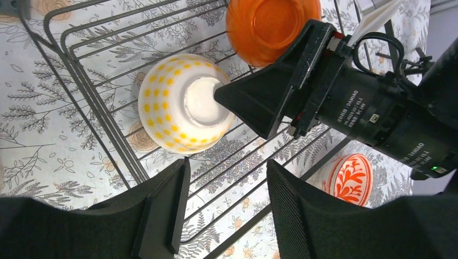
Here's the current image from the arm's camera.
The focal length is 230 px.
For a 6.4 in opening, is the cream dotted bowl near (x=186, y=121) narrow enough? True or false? True
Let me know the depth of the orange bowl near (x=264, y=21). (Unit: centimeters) 24.6
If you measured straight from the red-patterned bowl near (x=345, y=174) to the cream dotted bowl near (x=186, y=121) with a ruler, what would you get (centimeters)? 36.8
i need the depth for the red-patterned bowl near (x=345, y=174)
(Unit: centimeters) 46.0
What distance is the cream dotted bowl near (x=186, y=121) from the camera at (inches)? 9.2
